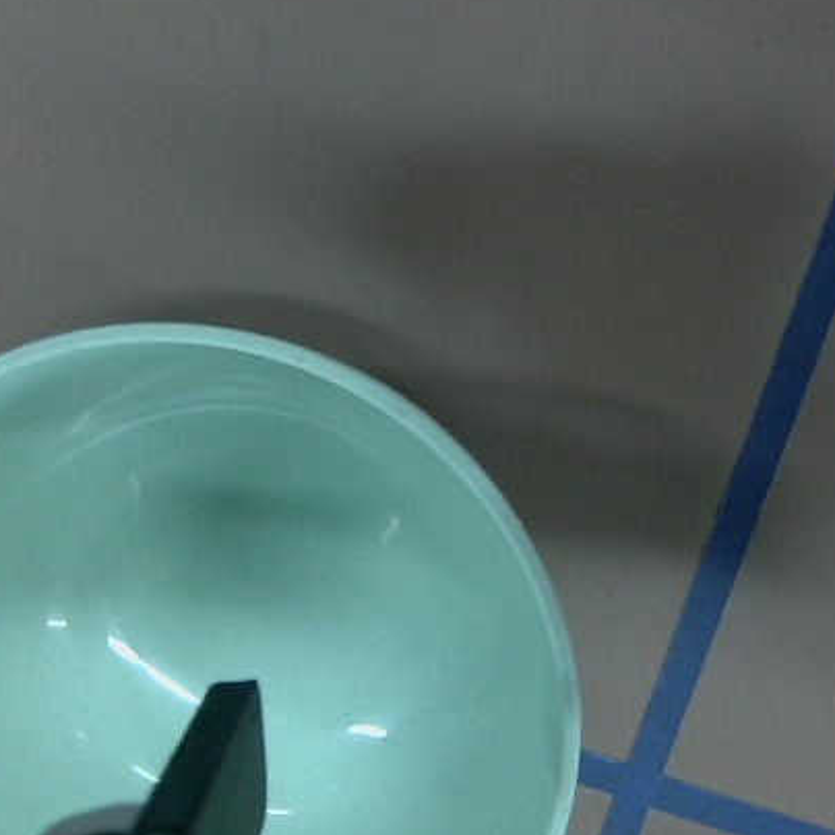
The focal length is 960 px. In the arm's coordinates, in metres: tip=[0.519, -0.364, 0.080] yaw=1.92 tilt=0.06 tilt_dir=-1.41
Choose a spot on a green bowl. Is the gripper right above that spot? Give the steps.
Green bowl: pixel (131, 515)
Where the gripper would land: (546, 553)
Offset right in the image ≈ -0.098 m
Offset up in the image ≈ 0.013 m
Image right, in the arm's axes = (cos(yaw), sin(yaw)) = (cos(1.92), sin(1.92)) = (-0.342, 0.940)
Image up, in the arm's axes = (-sin(yaw), cos(yaw)) = (-0.940, -0.342)
Move = offset right × image right + offset up × image up = -0.098 × (-0.342, 0.940) + 0.013 × (-0.940, -0.342) = (0.021, -0.097) m
Goal = tip + move = (0.519, -0.364) + (0.021, -0.097) = (0.540, -0.461) m
Length of the move = √(0.021² + (-0.097)²) = 0.099 m
Lined up (within 0.02 m)? 0.099 ≥ 0.02, so no
